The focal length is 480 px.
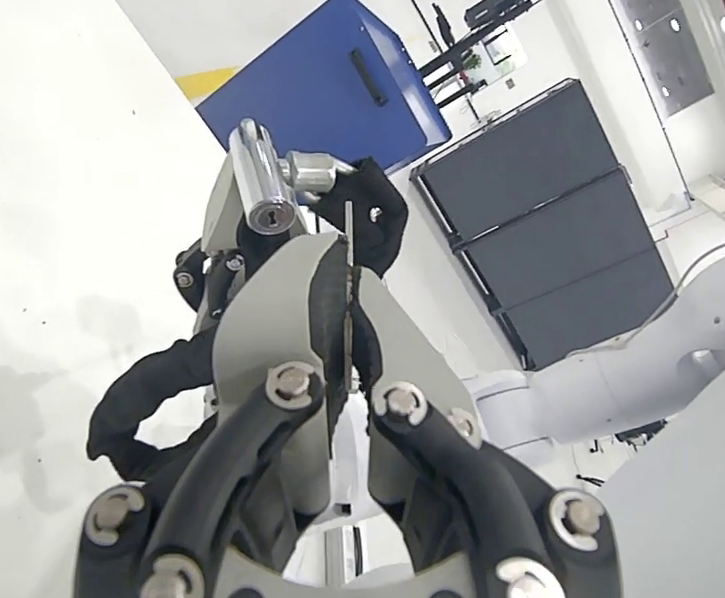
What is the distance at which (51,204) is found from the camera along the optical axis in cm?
42.7

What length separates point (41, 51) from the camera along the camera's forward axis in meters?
0.489

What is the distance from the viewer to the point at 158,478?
82 millimetres

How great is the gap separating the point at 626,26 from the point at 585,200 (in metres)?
3.054

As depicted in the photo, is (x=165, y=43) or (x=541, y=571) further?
(x=165, y=43)

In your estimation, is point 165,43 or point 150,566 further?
point 165,43

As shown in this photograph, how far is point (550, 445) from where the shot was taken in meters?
0.514

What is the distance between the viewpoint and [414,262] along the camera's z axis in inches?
131.58

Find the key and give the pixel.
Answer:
(348,233)

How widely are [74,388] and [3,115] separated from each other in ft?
0.881

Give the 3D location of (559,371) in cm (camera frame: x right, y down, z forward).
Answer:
(20.8, 7.6, 51.0)

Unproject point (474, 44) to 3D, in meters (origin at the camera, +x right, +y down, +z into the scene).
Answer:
(0.619, -1.402, 2.561)

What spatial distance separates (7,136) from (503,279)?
4.091m

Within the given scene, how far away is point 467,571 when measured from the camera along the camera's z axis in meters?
0.067

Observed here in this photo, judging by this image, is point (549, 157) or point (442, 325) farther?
point (549, 157)

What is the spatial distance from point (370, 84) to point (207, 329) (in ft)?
3.162

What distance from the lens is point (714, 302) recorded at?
411mm

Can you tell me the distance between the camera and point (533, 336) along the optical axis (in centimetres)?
437.0
